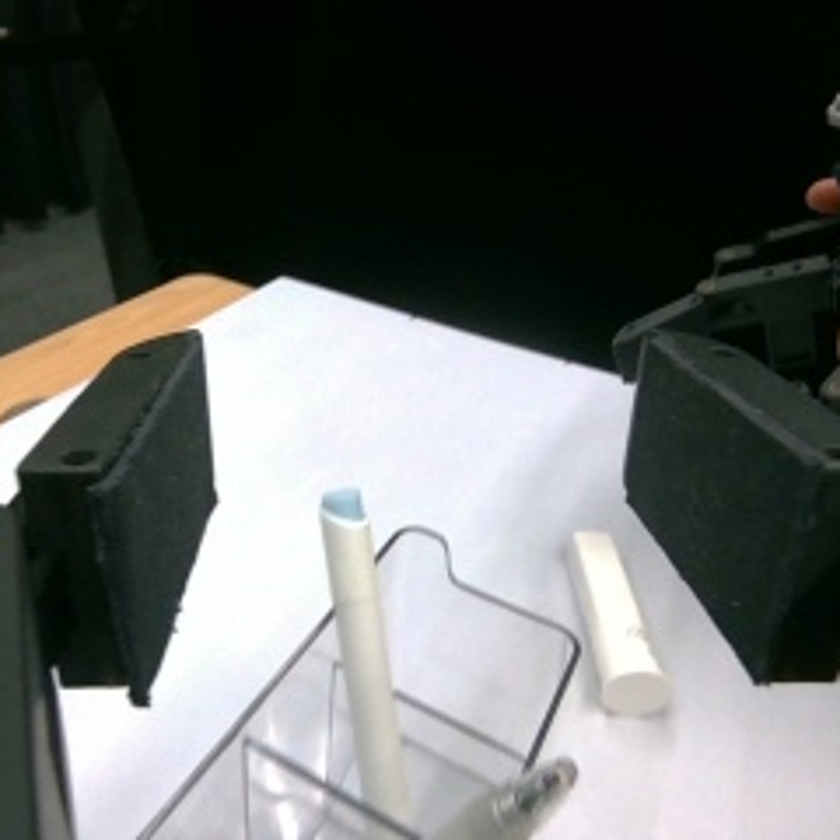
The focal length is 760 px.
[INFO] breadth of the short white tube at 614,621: 2.3 centimeters
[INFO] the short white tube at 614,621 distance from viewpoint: 31.5 centimeters
